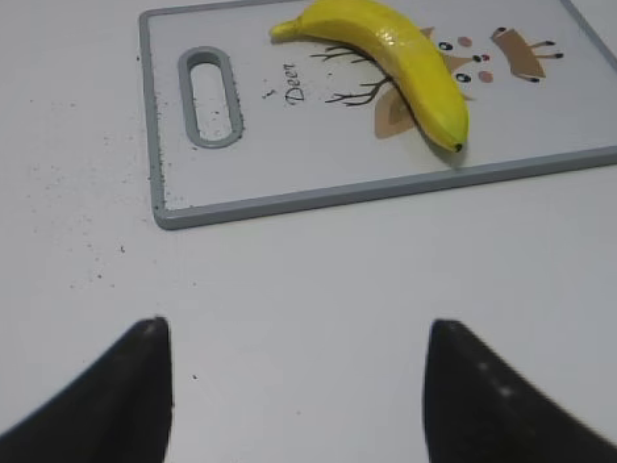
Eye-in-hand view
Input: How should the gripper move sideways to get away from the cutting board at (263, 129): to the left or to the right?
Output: Right
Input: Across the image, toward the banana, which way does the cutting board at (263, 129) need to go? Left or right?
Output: Right
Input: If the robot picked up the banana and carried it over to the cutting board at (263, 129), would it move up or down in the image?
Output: Down
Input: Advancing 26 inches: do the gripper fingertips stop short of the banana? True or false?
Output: False
